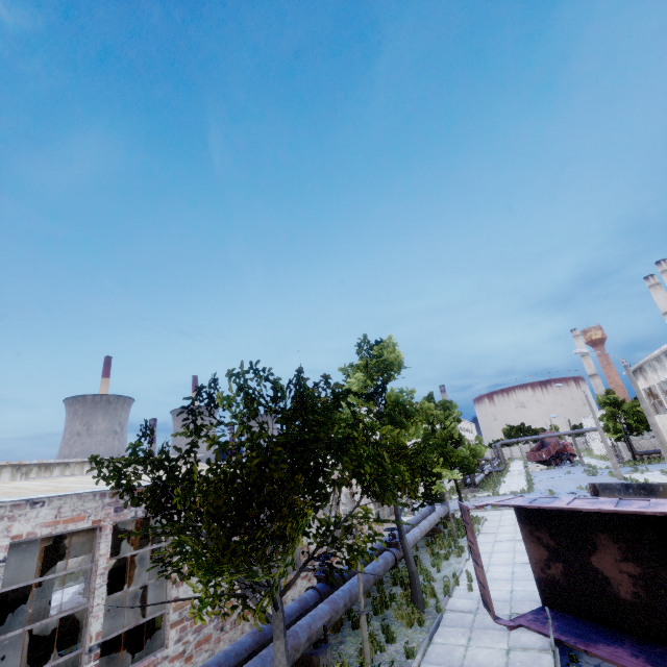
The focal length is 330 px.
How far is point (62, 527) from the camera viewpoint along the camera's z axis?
728cm

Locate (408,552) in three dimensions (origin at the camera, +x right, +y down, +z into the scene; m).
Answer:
(2.60, 7.66, 11.64)

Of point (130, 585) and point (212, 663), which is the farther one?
point (130, 585)

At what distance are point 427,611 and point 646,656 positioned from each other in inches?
227

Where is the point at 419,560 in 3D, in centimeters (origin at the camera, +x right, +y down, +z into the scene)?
(401, 1056, 1554)

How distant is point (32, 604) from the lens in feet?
42.9

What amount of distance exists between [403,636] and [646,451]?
187ft

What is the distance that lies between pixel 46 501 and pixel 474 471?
24187 mm

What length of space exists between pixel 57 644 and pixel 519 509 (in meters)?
17.4

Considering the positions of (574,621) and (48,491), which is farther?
(574,621)

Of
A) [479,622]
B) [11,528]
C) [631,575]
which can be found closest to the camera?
[11,528]

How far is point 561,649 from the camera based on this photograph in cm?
812

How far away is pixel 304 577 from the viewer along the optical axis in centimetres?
1362

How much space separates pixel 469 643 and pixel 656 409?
1445 inches

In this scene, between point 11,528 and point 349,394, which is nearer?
point 11,528

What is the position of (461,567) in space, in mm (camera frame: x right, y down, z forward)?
(5506, 10090, 14383)

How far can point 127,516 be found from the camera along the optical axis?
27.9 feet

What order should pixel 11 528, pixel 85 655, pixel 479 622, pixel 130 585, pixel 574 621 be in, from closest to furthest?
pixel 11 528 < pixel 85 655 < pixel 574 621 < pixel 479 622 < pixel 130 585

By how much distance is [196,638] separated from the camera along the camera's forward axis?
9.13m

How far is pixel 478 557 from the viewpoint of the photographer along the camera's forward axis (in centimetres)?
1016

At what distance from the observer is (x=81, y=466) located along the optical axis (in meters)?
27.0

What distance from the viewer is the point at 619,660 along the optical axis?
23.9 feet

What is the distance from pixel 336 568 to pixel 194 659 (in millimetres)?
6674
